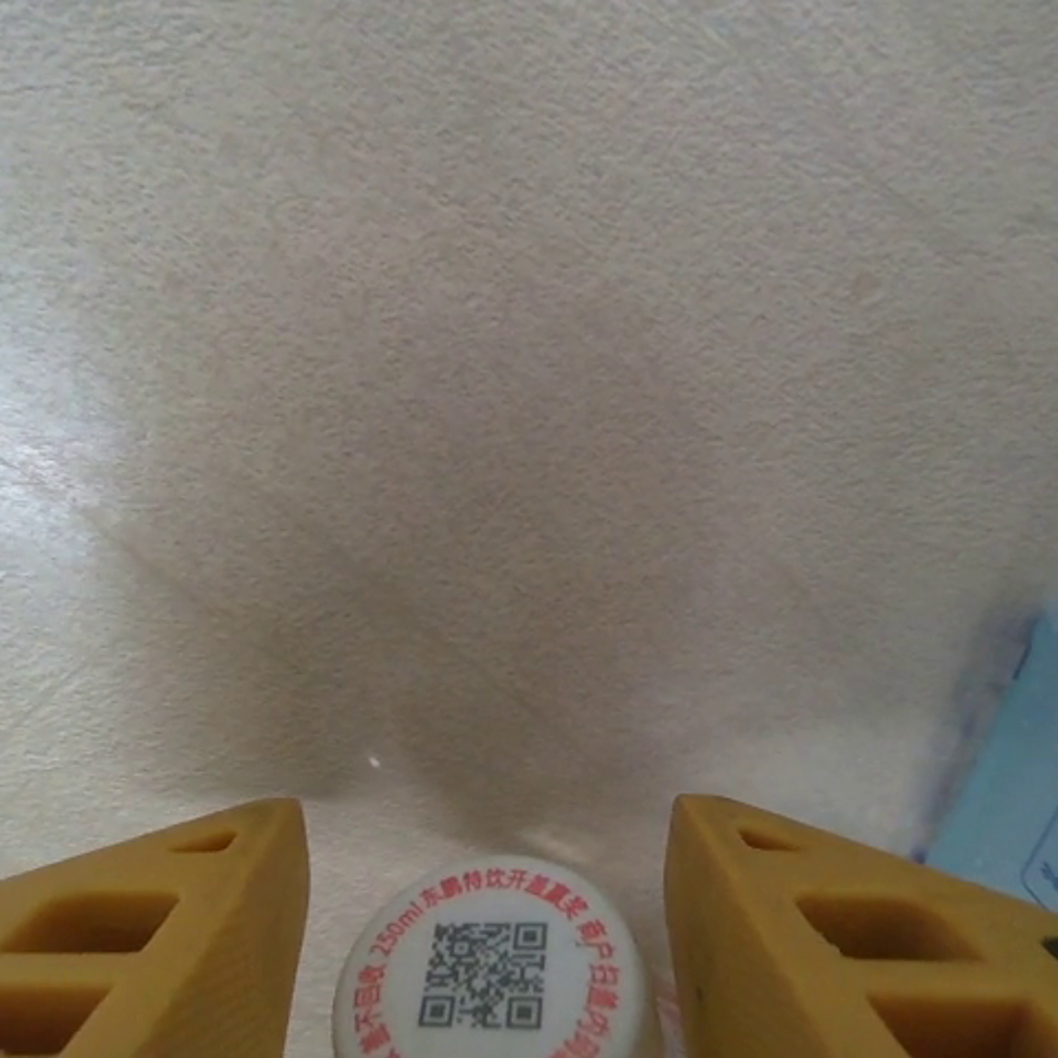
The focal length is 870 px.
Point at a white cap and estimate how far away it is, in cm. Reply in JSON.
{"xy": [499, 957], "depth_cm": 8.0}
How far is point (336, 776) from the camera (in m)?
0.101
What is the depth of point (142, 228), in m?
0.071
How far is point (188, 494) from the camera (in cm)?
8.3
